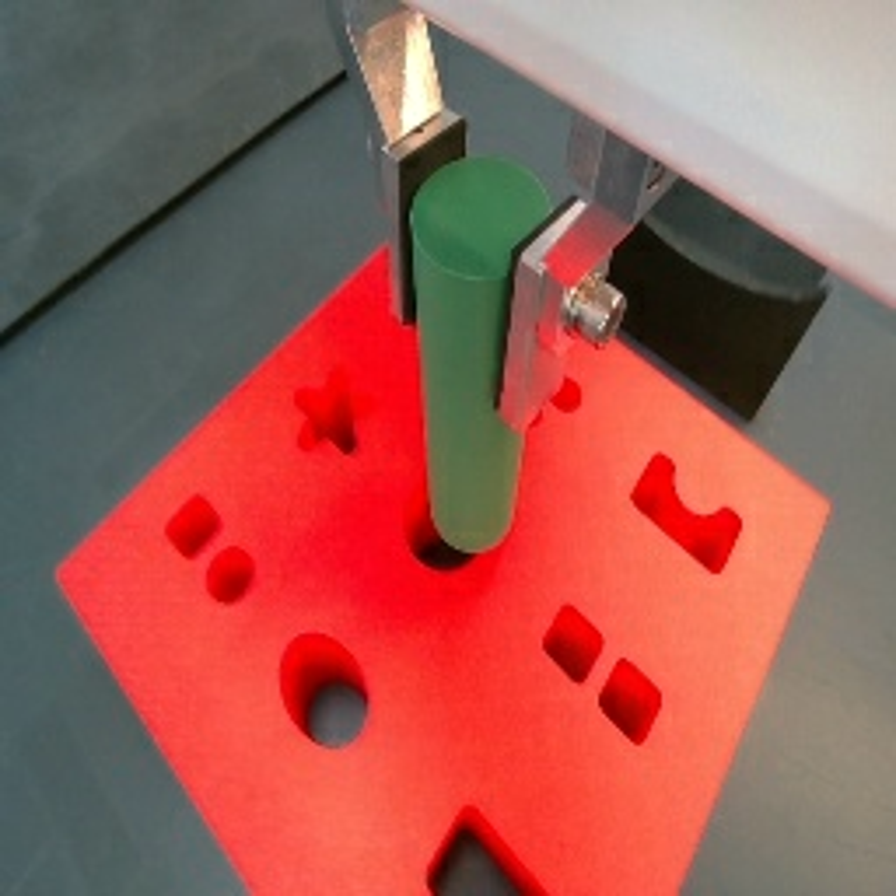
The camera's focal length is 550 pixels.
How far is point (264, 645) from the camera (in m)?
0.20
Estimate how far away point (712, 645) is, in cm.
20.4
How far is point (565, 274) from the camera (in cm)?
10.5
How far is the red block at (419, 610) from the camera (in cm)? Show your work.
Real size ≈ 24.7 cm
Edges: (130, 494), (737, 739)
Size in pixels = √((737 − 130)² + (739 − 494)²) = 655 px
Depth = focal length × real size / size in pixels = 550 × 24.7 / 655 = 20.7 cm
